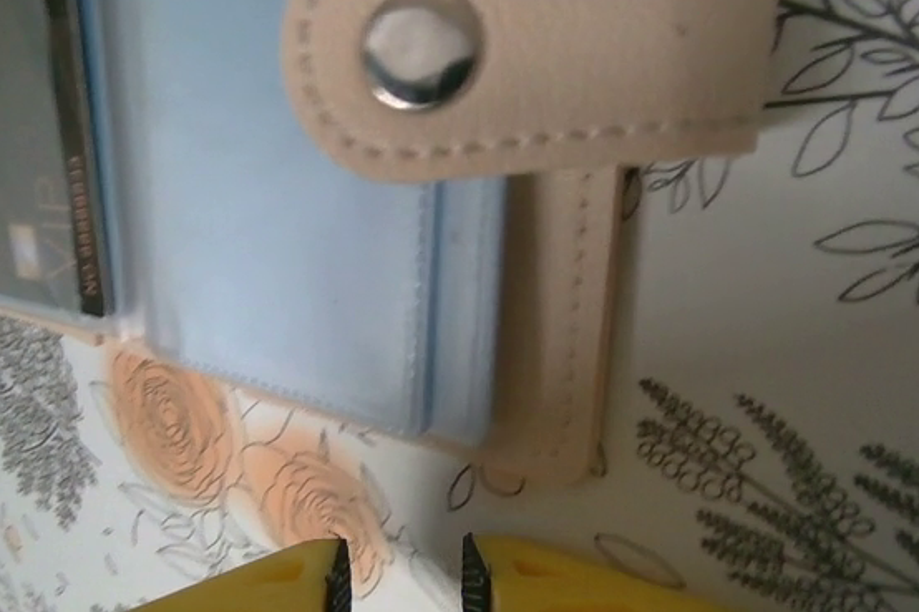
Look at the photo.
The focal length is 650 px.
<question>If the card holder at (279, 204) were pushed to the left in the image, would it end up nearer the photo's centre?</question>
<answer>no</answer>
<question>Which way, left or right, should a helper shove the dark card at (5, 121), as seen by the camera, so the gap between it and the gripper grows?</question>
<answer>left</answer>
<question>To centre the card holder at (279, 204) in the photo, should the camera be panned left or right?</question>
<answer>left</answer>
